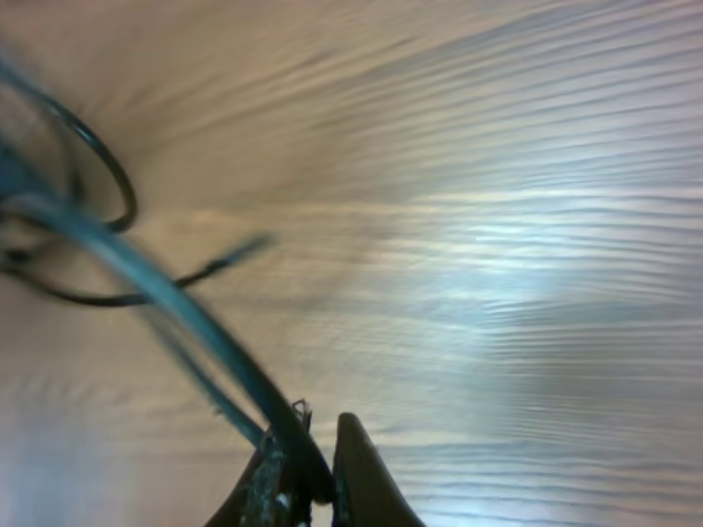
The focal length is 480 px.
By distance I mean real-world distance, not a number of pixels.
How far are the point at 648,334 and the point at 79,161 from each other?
0.503 meters

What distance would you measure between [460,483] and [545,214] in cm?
18.8

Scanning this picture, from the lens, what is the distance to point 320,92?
1.220 ft

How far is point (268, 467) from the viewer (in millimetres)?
68

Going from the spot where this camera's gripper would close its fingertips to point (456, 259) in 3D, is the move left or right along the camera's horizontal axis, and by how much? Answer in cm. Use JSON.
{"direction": "right", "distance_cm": 7.6}

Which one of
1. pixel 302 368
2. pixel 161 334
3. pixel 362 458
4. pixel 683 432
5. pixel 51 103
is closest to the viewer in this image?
pixel 362 458

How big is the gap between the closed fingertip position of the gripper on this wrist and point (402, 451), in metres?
0.266

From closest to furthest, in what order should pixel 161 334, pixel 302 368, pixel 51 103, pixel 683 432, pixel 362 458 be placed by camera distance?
pixel 362 458
pixel 683 432
pixel 302 368
pixel 161 334
pixel 51 103

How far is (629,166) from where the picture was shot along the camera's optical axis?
0.972ft

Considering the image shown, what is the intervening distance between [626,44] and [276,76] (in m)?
0.249

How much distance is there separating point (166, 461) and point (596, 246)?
0.382m

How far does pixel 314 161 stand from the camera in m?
0.372

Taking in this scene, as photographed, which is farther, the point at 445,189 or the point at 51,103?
the point at 51,103

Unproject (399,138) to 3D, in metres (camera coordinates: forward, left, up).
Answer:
(0.348, -0.034, 0.091)

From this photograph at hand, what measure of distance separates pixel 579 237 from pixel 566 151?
0.184 ft

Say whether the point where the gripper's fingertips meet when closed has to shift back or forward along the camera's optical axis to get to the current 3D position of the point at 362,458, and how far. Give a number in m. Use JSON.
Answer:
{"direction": "back", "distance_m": 0.023}

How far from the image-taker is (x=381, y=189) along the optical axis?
1.152 ft

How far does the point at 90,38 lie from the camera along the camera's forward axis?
0.466 meters

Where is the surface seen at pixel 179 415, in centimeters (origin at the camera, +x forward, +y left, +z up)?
(40.8, 15.0, -13.2)

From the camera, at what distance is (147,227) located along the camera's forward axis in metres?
0.429

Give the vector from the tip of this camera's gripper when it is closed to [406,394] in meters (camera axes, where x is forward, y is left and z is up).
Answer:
(0.244, -0.043, -0.058)

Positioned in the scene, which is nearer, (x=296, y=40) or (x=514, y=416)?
(x=514, y=416)

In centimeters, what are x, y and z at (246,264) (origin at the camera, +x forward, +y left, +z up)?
(38.9, 8.7, -0.1)

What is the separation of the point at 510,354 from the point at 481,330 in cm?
2.4

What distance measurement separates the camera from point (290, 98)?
1.249 ft

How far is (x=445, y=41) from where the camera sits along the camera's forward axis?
339 mm

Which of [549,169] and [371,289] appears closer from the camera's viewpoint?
[549,169]
